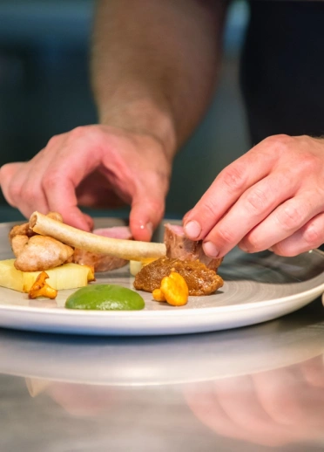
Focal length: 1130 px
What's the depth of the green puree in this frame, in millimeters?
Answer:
832mm
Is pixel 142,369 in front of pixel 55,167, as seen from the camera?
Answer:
yes
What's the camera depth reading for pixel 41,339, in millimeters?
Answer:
831mm
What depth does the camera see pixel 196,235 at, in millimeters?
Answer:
941mm
